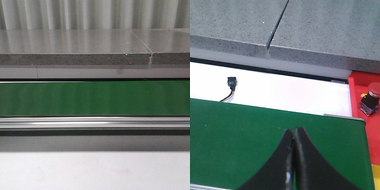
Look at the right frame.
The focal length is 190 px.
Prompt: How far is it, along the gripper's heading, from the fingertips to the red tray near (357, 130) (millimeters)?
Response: approximately 207 mm

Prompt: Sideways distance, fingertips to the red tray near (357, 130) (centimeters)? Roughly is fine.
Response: 11 cm right

